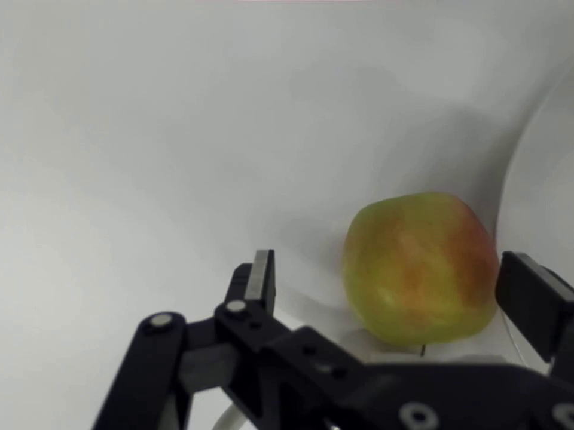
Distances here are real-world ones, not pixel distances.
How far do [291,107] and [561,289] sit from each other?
151mm

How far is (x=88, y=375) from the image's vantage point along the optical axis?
0.964 feet

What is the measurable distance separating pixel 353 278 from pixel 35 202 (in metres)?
0.220

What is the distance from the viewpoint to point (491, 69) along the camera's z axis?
19.3cm

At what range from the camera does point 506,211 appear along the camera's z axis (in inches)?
7.41

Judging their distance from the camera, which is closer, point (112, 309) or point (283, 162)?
point (283, 162)

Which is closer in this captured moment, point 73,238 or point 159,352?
point 159,352

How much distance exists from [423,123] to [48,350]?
0.961 feet

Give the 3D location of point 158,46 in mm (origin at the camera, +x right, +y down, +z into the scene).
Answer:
(-71, -94, 232)

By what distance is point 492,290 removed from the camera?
0.525 feet

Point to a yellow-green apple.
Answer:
[420,269]

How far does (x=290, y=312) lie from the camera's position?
0.246 meters

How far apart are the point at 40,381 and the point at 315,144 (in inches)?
10.48

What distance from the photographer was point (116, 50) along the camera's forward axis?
0.783 ft

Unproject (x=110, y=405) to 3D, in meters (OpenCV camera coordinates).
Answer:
(-0.034, 0.037, 0.080)

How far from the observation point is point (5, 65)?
0.851 ft

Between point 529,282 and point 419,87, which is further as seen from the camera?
point 419,87

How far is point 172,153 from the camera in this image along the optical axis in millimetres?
243
